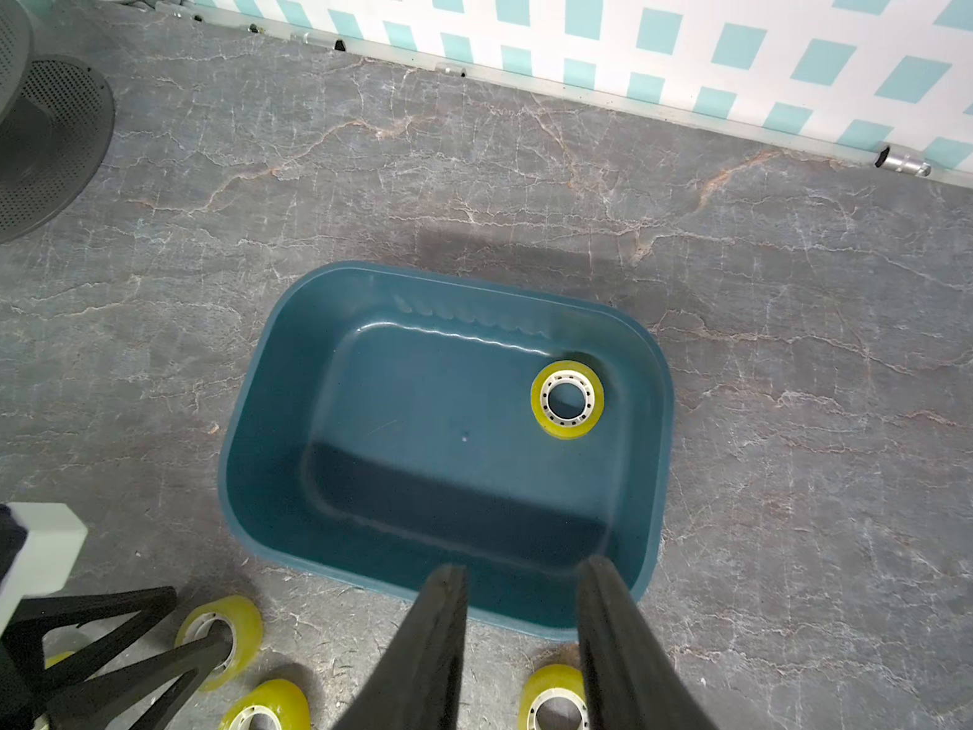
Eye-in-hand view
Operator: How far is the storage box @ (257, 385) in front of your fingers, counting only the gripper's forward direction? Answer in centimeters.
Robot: 15.8
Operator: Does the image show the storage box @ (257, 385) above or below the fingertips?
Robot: above
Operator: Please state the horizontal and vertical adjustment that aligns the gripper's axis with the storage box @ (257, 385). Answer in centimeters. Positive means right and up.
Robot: -16.4, -3.8
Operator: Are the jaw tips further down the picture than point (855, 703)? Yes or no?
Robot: no
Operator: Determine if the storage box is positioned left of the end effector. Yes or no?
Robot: yes
